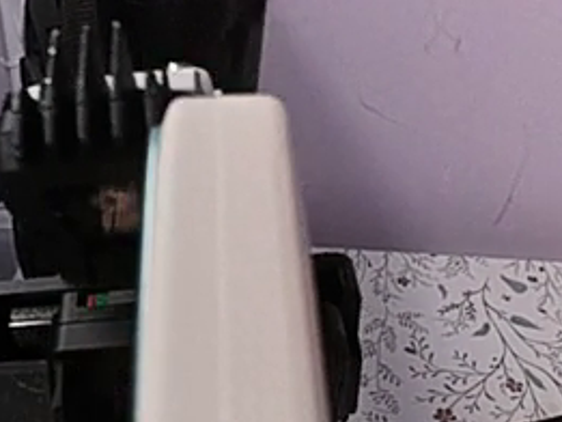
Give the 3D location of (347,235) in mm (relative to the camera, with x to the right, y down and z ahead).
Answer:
(74, 27, 816)

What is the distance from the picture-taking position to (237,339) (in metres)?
0.08

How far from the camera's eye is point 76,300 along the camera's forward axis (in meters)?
0.17

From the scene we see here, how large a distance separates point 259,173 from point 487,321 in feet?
1.95

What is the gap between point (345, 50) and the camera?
28.33 inches

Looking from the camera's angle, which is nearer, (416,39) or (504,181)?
(416,39)

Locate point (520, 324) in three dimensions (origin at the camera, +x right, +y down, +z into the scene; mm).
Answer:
(222, 101, 650)

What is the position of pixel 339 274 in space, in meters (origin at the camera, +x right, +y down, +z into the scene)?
(0.015, 0.016, 0.186)

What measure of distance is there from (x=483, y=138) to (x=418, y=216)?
0.11m

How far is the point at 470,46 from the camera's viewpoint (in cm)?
71.2

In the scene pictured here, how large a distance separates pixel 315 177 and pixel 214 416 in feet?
2.35

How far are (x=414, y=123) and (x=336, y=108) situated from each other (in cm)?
8.2

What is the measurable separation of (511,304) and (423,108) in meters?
0.22

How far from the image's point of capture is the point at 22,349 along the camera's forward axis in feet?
0.56

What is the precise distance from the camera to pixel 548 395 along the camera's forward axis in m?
0.57

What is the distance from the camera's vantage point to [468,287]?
700mm

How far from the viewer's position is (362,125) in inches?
29.76

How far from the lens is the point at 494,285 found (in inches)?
27.80

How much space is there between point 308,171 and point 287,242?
69.3 cm
